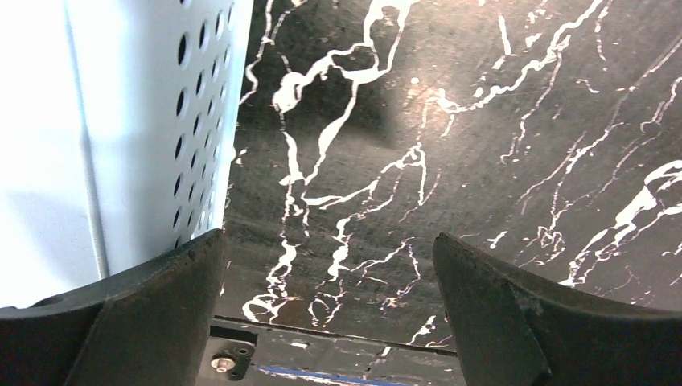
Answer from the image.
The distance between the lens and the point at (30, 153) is 8.1 cm.
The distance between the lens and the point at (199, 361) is 12.1 cm.
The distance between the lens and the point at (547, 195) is 20.4 cm.
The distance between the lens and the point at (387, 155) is 18.3 cm.
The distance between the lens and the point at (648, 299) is 27.3 cm.
